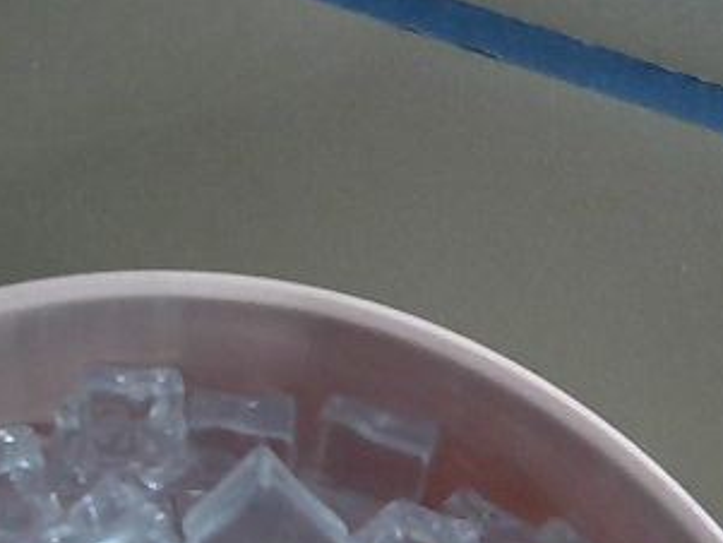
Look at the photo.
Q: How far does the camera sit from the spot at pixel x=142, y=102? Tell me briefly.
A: Maybe 25.5 centimeters.
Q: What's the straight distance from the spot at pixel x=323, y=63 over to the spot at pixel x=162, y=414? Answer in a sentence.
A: That's roughly 9.5 centimeters.
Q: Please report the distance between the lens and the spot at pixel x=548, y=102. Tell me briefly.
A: 25.0 centimeters, roughly.
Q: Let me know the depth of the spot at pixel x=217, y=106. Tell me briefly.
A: Close to 25.4 centimeters.
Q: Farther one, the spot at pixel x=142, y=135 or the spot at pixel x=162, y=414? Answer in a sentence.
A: The farther one is the spot at pixel x=142, y=135.
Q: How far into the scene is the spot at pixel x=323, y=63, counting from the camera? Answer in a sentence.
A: That's 25.3 centimeters.
